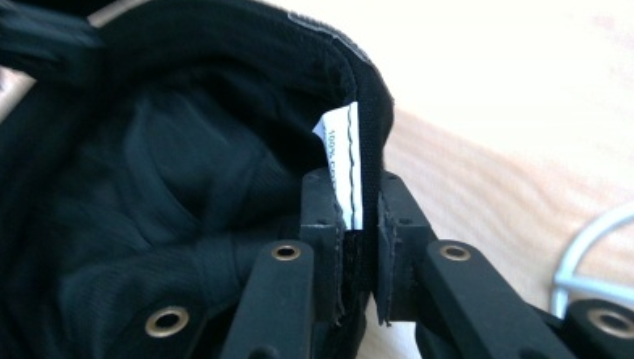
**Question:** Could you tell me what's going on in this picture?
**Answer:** Two dark gripper jaws are pinching the edge of a black fabric item that looks like a cap, with a white tag sewn inside. Behind it is a pale surface, and part of a light-coloured curved object shows at the right edge.

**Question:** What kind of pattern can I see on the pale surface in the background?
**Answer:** A faint, streaky wood grain

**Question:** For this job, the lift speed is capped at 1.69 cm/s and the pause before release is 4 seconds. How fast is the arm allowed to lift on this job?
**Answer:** The lift speed is capped at 1.69 cm/s.

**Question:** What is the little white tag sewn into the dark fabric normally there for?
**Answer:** It normally tells you what the item is made of and often how to care for it.

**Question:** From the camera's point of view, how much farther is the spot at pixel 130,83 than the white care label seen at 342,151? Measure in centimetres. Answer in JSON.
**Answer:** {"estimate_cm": 10.2}

